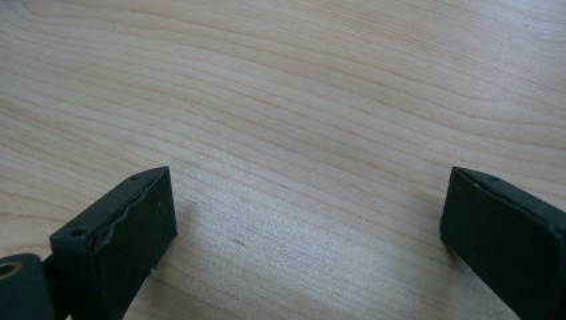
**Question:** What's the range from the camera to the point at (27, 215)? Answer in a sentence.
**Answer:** The camera sees the point at (27, 215) at a depth of 9.9 cm.

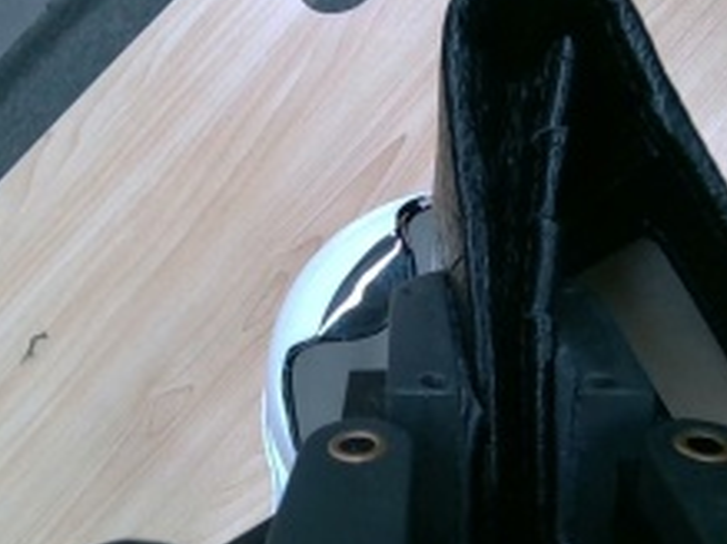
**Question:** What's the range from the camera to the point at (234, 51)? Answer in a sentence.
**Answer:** The camera sees the point at (234, 51) at a depth of 43.6 cm.

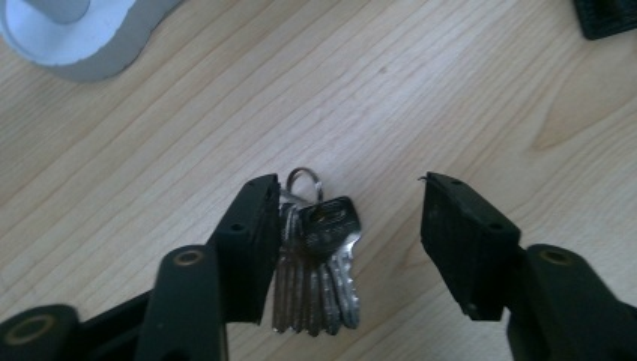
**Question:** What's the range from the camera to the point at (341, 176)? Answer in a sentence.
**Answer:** The camera sees the point at (341, 176) at a depth of 13.4 cm.

